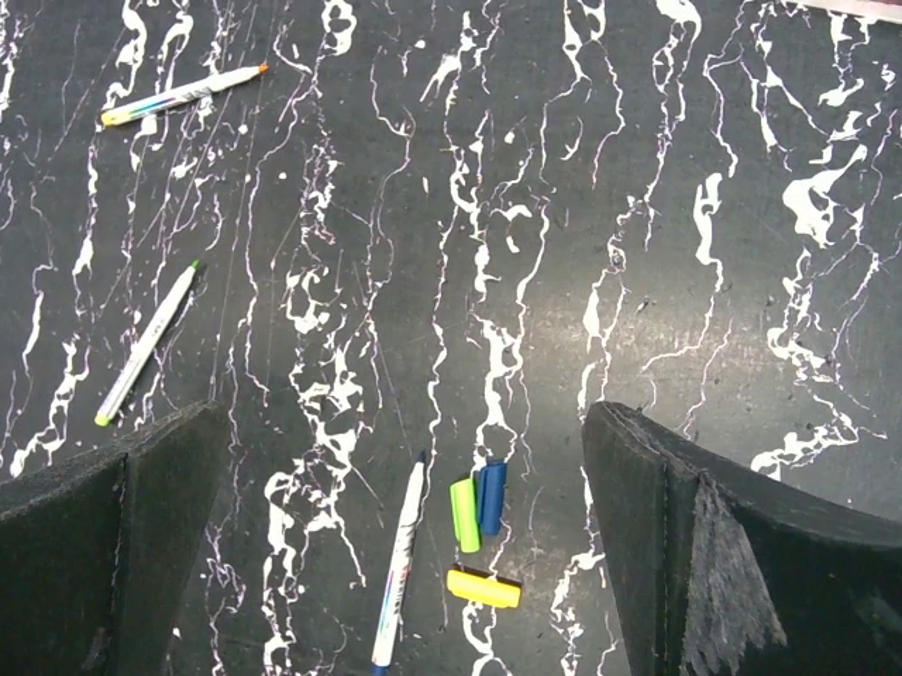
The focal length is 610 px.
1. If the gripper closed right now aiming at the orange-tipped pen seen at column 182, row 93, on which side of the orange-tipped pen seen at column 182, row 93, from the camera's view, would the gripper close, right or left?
Right.
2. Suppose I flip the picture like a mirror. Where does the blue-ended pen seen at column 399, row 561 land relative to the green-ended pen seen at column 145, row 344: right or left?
Left.
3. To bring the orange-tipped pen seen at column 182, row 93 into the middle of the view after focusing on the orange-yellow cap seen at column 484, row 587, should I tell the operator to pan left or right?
Left.
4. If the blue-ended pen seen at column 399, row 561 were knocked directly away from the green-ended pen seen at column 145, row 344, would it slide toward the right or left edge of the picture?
Right.
